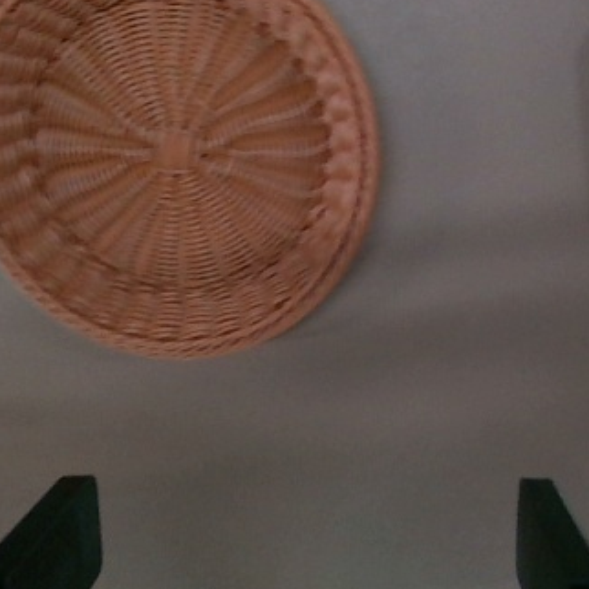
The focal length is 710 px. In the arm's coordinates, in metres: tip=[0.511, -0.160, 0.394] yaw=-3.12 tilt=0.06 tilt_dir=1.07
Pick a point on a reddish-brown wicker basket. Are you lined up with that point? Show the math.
Reddish-brown wicker basket: pixel (169, 139)
Where the gripper would land: (361, 229)
Gap right in the image ≈ -0.142 m
Gap up in the image ≈ 0.061 m
Image right, in the arm's axes = (cos(yaw), sin(yaw)) = (cos(-3.12), sin(-3.12)) = (-1.000, -0.022)
Image up, in the arm's axes = (-sin(yaw), cos(yaw)) = (0.022, -1.000)
Move = gap right * image right + gap up * image up = -0.142 * (-1.000, -0.022) + 0.061 * (0.022, -1.000) = (0.143, -0.058) m
Goal = tip + move = (0.511, -0.160) + (0.143, -0.058) = (0.654, -0.218) m
Distance to move = sqrt(0.143^2 + (-0.058)^2) = 0.154 m
Lined up (within 0.02 m)? 0.154 >= 0.02, so no
